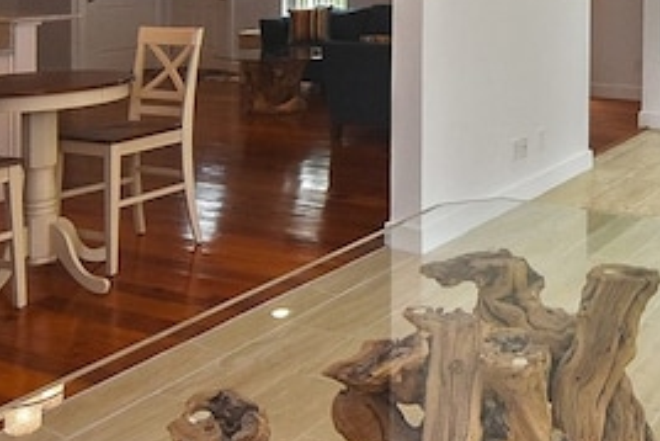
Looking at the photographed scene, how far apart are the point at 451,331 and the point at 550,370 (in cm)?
25

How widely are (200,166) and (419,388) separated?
200 inches

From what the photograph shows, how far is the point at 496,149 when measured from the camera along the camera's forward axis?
216 inches

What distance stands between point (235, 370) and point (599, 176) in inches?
186

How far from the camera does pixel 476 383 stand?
196 cm

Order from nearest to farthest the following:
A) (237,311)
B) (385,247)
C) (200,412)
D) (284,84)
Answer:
1. (200,412)
2. (237,311)
3. (385,247)
4. (284,84)

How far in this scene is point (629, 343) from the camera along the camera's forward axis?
90.6 inches

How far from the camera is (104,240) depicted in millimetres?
4747

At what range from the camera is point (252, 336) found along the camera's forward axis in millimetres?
2407

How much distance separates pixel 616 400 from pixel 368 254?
4.02 feet

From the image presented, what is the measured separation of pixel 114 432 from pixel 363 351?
0.51 meters

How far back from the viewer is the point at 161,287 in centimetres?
439

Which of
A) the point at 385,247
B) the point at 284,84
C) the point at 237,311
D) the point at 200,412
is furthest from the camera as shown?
the point at 284,84

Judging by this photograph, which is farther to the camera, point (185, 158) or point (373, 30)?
point (373, 30)

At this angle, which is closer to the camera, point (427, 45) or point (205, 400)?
point (205, 400)

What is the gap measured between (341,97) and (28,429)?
565 cm

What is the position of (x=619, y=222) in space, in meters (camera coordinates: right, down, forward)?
(0.92, 0.01, 3.35)

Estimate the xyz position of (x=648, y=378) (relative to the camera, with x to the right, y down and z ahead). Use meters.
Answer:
(0.67, 0.34, 2.23)

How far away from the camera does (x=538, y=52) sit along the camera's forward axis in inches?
230

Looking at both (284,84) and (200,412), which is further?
(284,84)

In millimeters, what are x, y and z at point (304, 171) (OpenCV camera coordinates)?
(-150, -307, 6748)

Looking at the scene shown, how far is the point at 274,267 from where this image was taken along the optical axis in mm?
4623

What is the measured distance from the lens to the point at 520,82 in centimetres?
567
